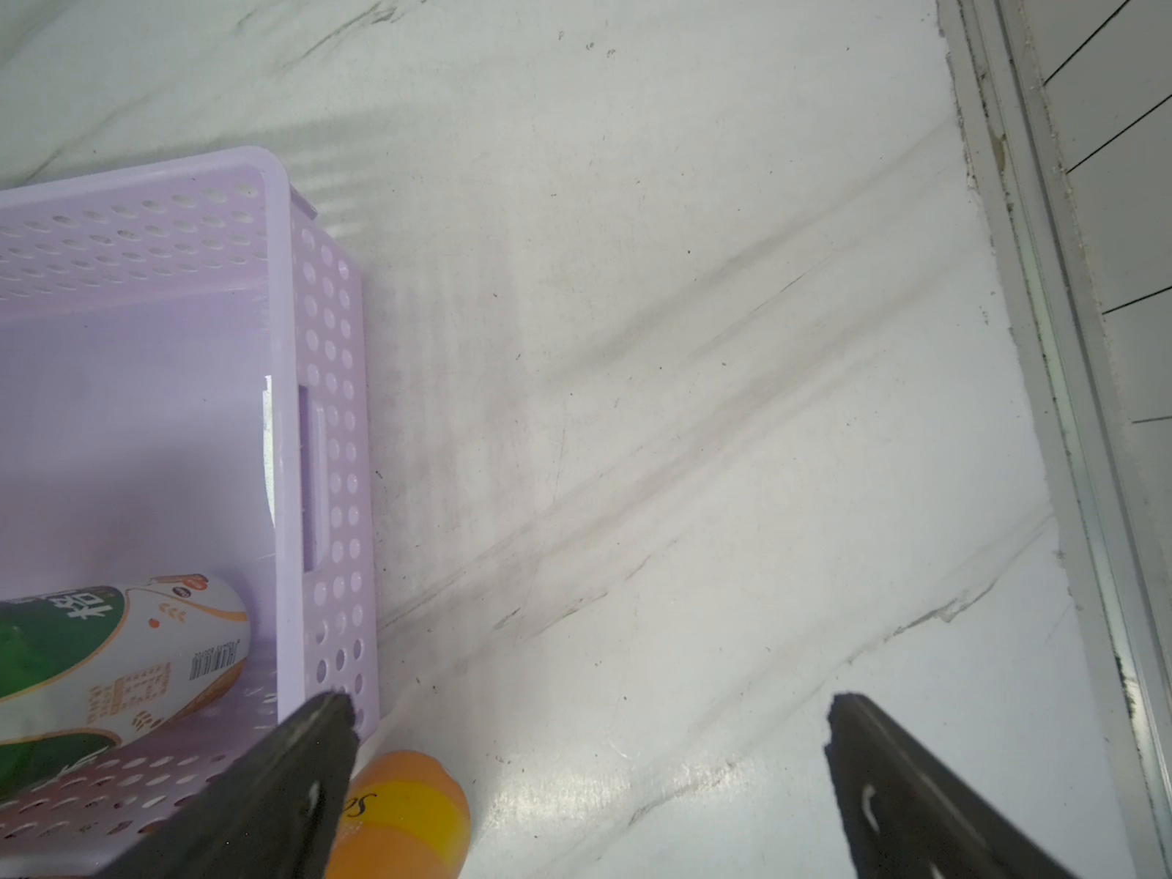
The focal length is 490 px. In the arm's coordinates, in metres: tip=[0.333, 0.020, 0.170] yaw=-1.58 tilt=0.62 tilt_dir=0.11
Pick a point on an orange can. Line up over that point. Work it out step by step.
Orange can: at (406, 825)
Spot straight below the gripper: (619, 597)
Gap right in the image ≈ -0.084 m
Gap up in the image ≈ -0.080 m
Image right, in the arm's axes = (cos(yaw), sin(yaw)) = (cos(-1.58), sin(-1.58)) = (-0.009, -1.000)
Image up, in the arm's axes = (-sin(yaw), cos(yaw)) = (1.000, -0.009)
Move = gap right * image right + gap up * image up = -0.084 * (-0.009, -1.000) + (-0.080) * (1.000, -0.009) = (-0.079, 0.085) m
New position = tip + move = (0.333, 0.020) + (-0.079, 0.085) = (0.254, 0.105) m
Distance to move = sqrt((-0.079)^2 + 0.085^2) = 0.116 m
Lined up before moving (within 0.02 m)? 0.116 >= 0.02, so no
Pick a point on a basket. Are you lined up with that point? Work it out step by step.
Basket: at (138, 423)
Spot straight below the gripper: (619, 597)
Gap right in the image ≈ -0.275 m
Gap up in the image ≈ 0.084 m
Image right, in the arm's axes = (cos(yaw), sin(yaw)) = (cos(-1.58), sin(-1.58)) = (-0.009, -1.000)
Image up, in the arm's axes = (-sin(yaw), cos(yaw)) = (1.000, -0.009)
Move = gap right * image right + gap up * image up = -0.275 * (-0.009, -1.000) + 0.084 * (1.000, -0.009) = (0.086, 0.274) m
New position = tip + move = (0.333, 0.020) + (0.086, 0.274) = (0.419, 0.294) m
Distance to move = sqrt(0.086^2 + 0.274^2) = 0.287 m
Lined up (within 0.02 m)? 0.287 >= 0.02, so no
